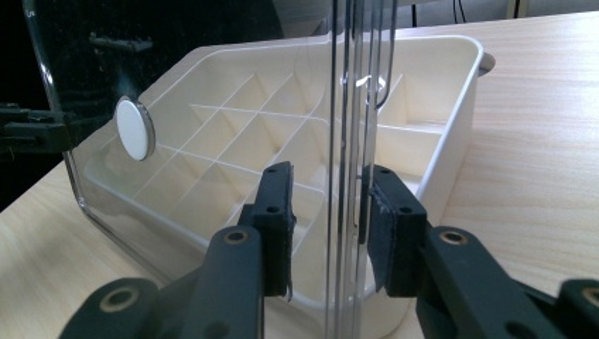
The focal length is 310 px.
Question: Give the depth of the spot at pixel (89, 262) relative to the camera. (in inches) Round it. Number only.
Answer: 12

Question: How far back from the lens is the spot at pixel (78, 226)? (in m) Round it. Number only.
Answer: 0.36

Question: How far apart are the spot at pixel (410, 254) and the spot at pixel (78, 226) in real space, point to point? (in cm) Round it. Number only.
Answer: 41

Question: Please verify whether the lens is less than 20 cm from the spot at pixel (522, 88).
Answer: nope

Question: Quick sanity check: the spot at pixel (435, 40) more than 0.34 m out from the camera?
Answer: nope

